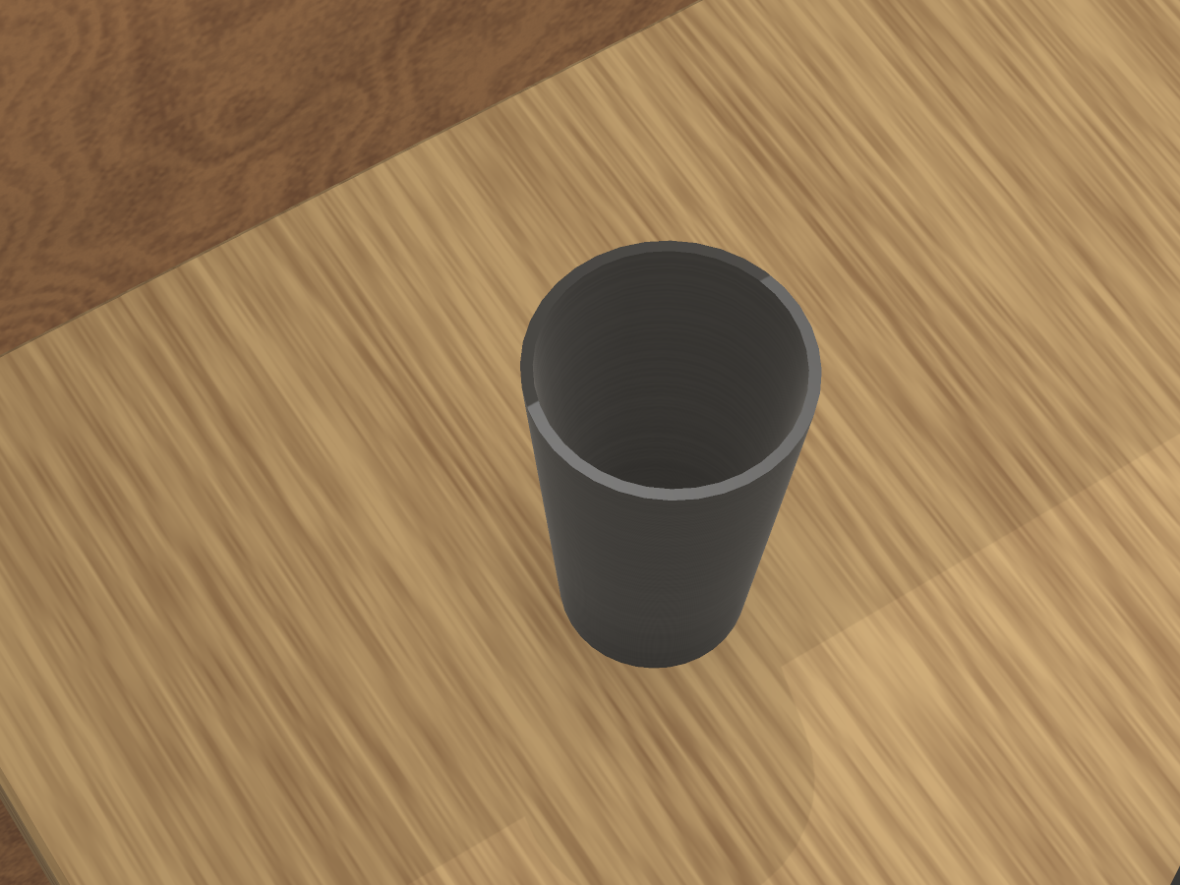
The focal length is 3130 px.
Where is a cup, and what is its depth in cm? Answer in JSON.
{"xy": [665, 413], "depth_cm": 81.0}
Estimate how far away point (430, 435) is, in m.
0.858
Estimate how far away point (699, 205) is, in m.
0.897
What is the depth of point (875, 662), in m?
0.827
